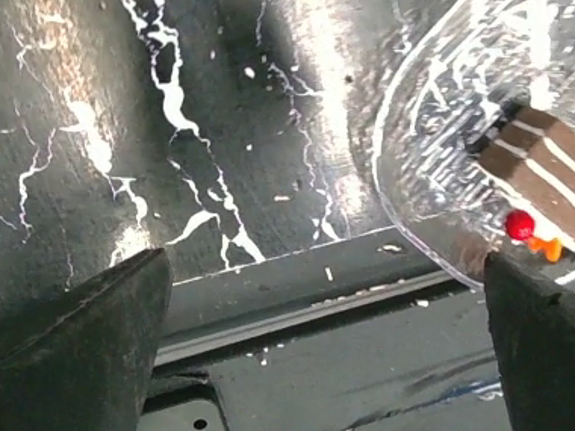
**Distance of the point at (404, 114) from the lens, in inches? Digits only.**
9.5

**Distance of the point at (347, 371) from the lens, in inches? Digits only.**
11.4

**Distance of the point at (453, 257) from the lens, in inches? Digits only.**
10.8

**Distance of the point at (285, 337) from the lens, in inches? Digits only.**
11.0

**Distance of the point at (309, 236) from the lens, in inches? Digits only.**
10.2

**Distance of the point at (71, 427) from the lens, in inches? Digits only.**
3.9

